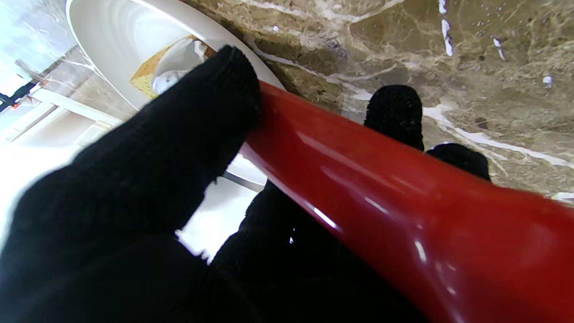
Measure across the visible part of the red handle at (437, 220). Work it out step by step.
Real span ≈ 3.5 cm
Endpoints: (406, 296), (458, 169)
Span in the image = √((458 - 406)² + (296 - 169)²) = 137 px
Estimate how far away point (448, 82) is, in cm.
16.4
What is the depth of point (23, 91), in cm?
90.4
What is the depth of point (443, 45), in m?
0.147
